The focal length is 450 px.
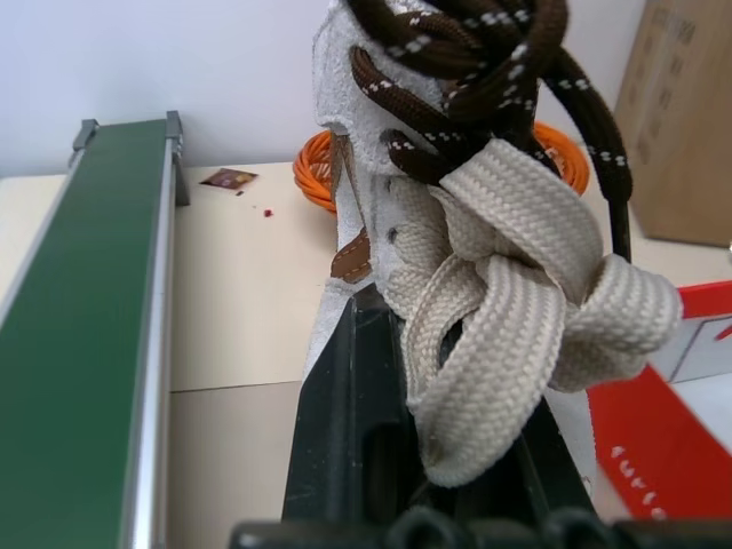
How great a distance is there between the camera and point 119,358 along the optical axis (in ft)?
0.751

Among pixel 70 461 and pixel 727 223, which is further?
pixel 727 223

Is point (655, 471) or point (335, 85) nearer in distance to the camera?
point (335, 85)

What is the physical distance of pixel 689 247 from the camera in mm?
420

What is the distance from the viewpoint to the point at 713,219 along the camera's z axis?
0.404 m

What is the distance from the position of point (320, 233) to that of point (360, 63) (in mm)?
388

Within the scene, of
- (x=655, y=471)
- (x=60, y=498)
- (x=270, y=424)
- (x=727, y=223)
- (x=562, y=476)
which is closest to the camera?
(x=562, y=476)

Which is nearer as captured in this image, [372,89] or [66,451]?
[372,89]

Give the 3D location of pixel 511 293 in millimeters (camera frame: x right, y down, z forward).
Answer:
(19, 2, 57)

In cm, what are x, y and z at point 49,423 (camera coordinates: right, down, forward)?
(-14.1, 6.7, 19.7)

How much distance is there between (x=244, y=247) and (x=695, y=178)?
417 mm

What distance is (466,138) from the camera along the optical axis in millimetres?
62

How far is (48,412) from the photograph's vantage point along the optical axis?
7.94 inches

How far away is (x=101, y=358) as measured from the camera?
0.749 ft

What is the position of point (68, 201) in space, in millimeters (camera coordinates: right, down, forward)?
(-252, -61, 373)

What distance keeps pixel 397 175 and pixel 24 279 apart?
0.311 meters

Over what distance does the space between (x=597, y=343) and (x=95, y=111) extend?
25.64 inches

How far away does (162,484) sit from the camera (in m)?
0.179

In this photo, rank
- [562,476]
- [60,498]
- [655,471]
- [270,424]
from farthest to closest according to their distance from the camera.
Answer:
[270,424], [655,471], [60,498], [562,476]

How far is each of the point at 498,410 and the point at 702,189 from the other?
453 millimetres

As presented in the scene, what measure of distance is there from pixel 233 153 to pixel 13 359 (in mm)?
425

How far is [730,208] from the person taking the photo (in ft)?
1.299

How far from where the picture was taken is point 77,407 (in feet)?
0.669
